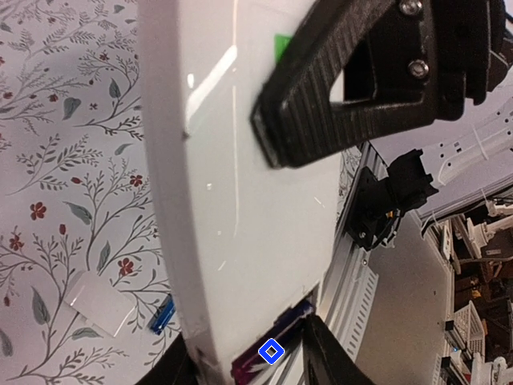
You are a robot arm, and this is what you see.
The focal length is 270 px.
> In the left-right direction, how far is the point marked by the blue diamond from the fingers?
The left-right offset of the point marked by the blue diamond with respect to the end effector is 0.5 centimeters right.
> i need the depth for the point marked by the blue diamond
From the viewpoint of this photo, the point marked by the blue diamond is 7.5 centimeters away.
